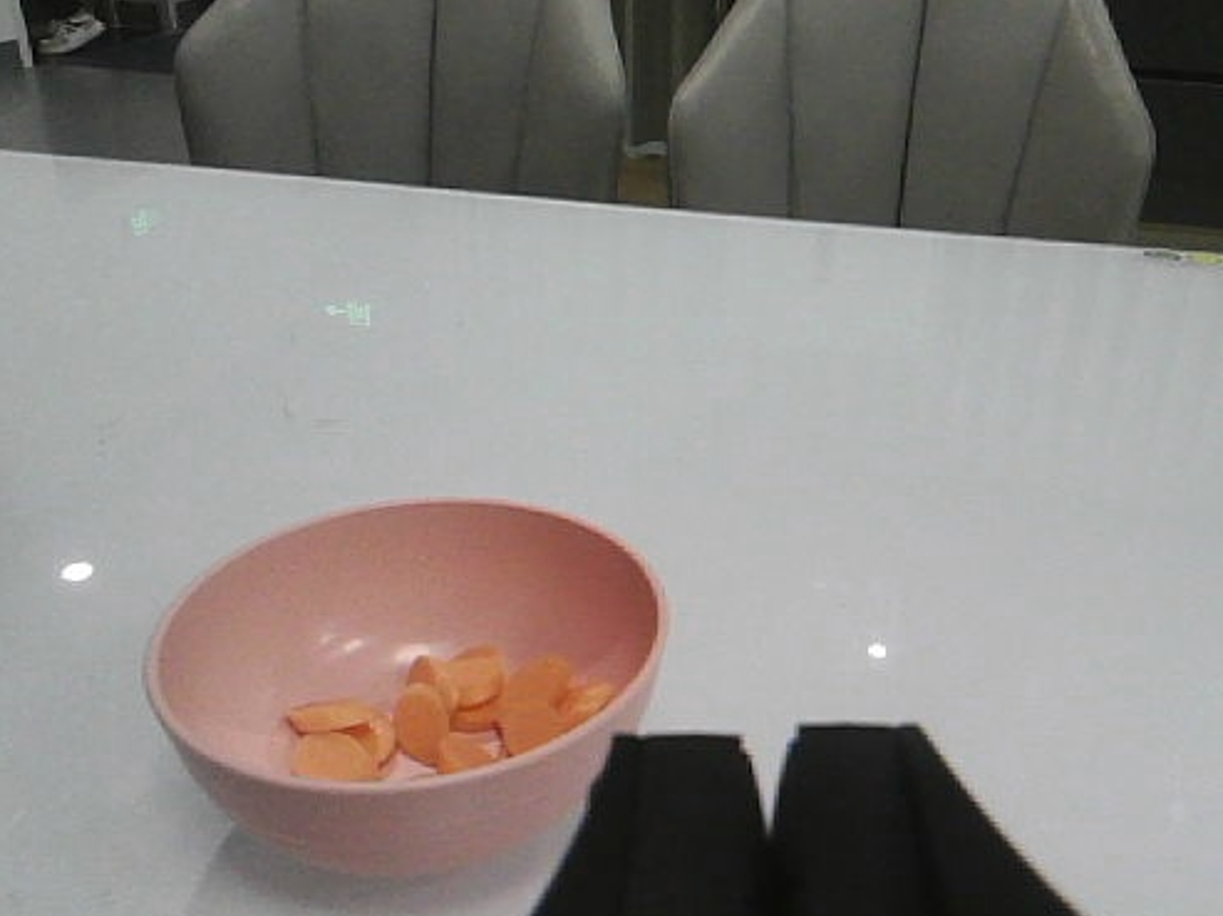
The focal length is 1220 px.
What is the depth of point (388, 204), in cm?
87.7
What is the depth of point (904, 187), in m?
1.302
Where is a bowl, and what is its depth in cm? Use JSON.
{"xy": [326, 609], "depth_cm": 37.6}
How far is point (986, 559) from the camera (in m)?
0.487
